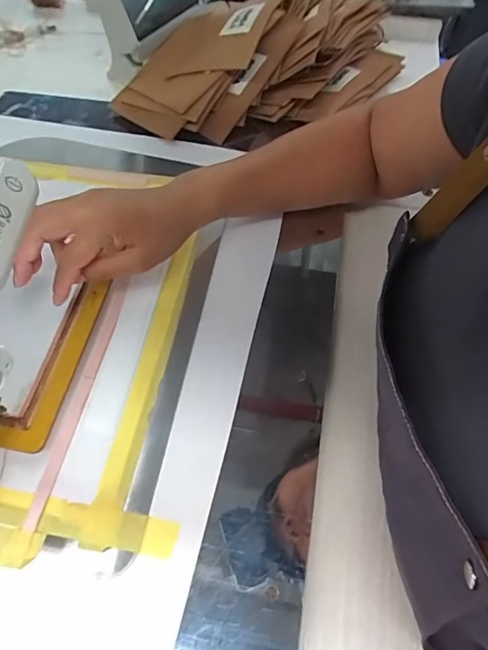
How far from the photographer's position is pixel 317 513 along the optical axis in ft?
1.10

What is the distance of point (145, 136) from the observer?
518mm

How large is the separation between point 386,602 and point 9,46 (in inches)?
33.42

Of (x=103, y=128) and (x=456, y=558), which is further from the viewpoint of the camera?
(x=103, y=128)

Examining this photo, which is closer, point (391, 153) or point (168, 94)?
point (391, 153)

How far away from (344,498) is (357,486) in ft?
0.05

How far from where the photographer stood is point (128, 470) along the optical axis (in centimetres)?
34.6

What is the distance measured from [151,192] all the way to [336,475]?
273mm

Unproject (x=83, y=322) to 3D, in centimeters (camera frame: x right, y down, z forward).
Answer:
(-13.9, -0.2, 38.3)

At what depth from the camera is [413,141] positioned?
0.39 meters

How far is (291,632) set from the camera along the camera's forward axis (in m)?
0.30

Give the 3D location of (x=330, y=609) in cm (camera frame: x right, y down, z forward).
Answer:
(5.9, 19.4, 31.0)

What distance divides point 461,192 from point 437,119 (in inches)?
5.35

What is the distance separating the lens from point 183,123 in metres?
0.50

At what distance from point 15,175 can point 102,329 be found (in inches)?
6.84

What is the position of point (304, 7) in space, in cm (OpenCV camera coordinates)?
(7.6, -40.1, 55.1)

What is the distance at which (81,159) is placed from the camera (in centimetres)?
51.3

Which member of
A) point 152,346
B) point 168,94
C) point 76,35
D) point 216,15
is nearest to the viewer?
point 152,346

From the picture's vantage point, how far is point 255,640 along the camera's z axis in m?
0.30

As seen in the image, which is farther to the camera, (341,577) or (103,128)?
(103,128)

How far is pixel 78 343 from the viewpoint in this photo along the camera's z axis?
0.38 m

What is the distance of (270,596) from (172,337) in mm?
211

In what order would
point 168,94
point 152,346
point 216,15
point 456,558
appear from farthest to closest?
1. point 216,15
2. point 168,94
3. point 152,346
4. point 456,558
